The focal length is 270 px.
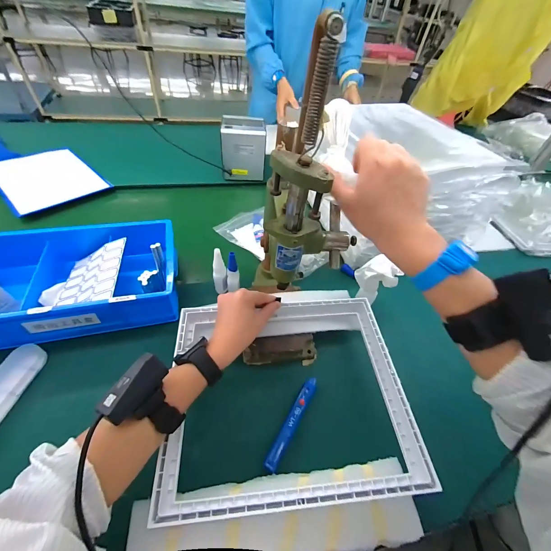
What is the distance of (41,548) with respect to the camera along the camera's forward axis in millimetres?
202

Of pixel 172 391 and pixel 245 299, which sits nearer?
pixel 172 391

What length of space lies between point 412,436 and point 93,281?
55.3cm

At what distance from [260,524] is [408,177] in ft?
1.376

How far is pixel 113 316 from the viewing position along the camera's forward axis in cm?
45.5

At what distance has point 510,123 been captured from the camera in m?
1.156

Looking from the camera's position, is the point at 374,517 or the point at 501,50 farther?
the point at 501,50

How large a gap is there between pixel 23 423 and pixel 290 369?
0.421 meters

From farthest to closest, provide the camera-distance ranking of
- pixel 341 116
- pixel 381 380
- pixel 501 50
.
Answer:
pixel 501 50
pixel 381 380
pixel 341 116

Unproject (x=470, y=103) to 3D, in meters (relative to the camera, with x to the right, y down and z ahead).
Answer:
(0.787, -0.694, 1.081)

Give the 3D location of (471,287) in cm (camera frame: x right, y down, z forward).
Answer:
(18.9, 1.2, 25.9)

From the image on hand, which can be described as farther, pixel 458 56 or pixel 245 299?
pixel 458 56

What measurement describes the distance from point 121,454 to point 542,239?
967 mm

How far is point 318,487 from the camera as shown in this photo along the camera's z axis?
31.8 cm

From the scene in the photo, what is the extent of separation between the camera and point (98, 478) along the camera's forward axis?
0.839 feet

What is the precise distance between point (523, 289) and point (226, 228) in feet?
1.859

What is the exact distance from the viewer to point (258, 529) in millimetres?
305

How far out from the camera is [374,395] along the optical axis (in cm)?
43.7

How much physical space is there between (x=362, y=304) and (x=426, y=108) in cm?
111.3

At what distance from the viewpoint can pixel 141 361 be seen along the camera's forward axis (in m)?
0.297

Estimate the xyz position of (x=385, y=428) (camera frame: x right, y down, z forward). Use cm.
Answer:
(16.8, 23.4, 41.0)

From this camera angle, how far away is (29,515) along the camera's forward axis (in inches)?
8.67

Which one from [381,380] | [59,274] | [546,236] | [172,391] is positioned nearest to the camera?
[172,391]
